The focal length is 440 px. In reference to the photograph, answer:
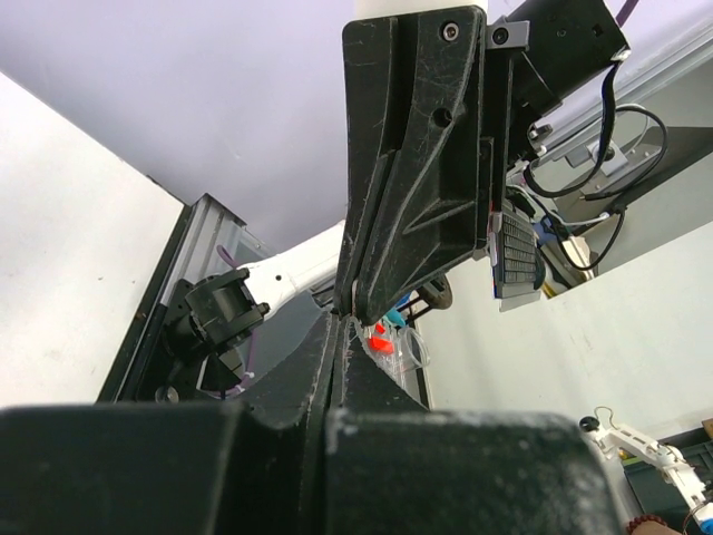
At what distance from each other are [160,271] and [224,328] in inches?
7.41

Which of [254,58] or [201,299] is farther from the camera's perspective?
[254,58]

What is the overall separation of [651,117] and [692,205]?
249.6 cm

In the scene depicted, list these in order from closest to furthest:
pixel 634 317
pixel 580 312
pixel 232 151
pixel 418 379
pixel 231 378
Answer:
pixel 231 378
pixel 232 151
pixel 634 317
pixel 580 312
pixel 418 379

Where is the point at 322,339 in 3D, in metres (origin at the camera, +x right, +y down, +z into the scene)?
(-0.008, 0.018, 0.116)

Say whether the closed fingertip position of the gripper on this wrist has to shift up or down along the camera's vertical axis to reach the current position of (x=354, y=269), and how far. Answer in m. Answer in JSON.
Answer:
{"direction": "up", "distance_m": 0.018}

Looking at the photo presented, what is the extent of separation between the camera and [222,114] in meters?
0.667

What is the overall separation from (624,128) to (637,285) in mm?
1969

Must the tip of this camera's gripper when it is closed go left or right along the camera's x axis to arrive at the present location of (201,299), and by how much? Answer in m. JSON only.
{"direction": "left", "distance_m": 0.166}

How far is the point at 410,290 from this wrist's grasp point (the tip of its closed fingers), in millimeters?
38

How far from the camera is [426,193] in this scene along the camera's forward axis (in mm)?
179

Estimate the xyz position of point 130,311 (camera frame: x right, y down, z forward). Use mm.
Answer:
(-278, 49, 543)

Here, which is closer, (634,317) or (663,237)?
(634,317)

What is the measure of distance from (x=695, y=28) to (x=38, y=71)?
90.9 centimetres

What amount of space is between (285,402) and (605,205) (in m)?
0.625

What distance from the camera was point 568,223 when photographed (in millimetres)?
612

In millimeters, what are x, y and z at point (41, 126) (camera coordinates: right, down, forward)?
(-414, -193, 574)

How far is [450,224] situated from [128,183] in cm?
59.7

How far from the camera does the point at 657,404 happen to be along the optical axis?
194.4cm

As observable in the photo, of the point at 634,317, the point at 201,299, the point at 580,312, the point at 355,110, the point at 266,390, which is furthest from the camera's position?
the point at 580,312

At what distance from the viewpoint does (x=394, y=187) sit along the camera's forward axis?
15.8cm

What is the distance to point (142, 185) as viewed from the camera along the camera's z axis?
0.666 metres

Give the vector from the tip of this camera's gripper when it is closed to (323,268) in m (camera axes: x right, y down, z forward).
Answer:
(-0.031, -0.022, 0.372)

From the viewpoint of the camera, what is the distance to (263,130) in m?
0.689

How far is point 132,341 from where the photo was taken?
52.4 cm

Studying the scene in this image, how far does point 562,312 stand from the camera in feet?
8.143
